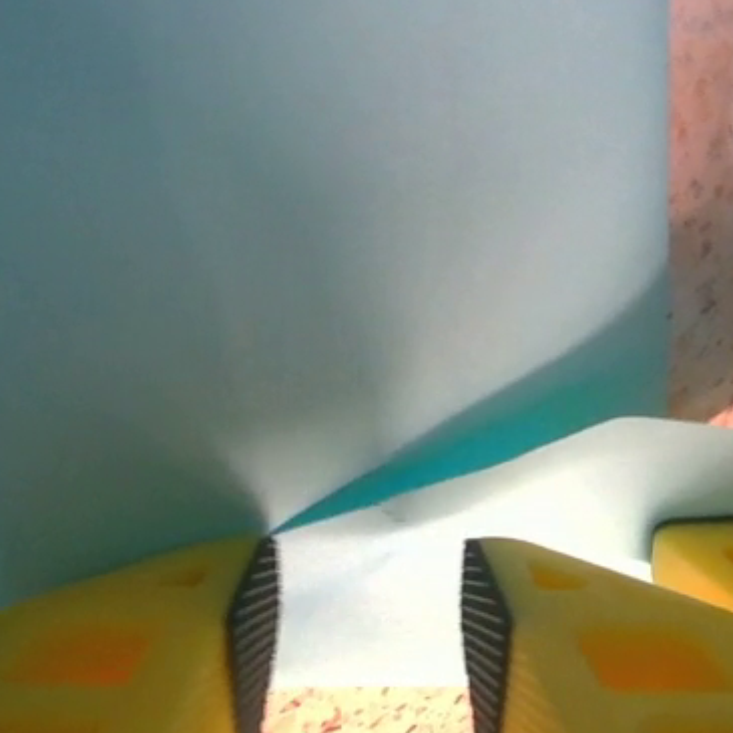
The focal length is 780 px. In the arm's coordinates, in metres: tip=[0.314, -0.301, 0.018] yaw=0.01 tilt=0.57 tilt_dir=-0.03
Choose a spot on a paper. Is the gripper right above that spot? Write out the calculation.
Paper: pixel (368, 575)
Where the gripper would land: (337, 533)
Gap right in the image ~ 0.005 m
Gap up in the image ~ -0.010 m
Image right, in the arm's axes = (cos(yaw), sin(yaw)) = (cos(0.01), sin(0.01)) = (1.000, 0.010)
Image up, in the arm's axes = (-sin(yaw), cos(yaw)) = (-0.010, 1.000)
Move = gap right * image right + gap up * image up = 0.005 * (1.000, 0.010) + (-0.010) * (-0.010, 1.000) = (0.005, -0.010) m
Goal = tip + move = (0.314, -0.301) + (0.005, -0.010) = (0.319, -0.311) m
Distance to move = sqrt(0.005**2 + (-0.010)**2) = 0.011 m
Lined up (within 0.02 m)? 0.011 < 0.02, so yes
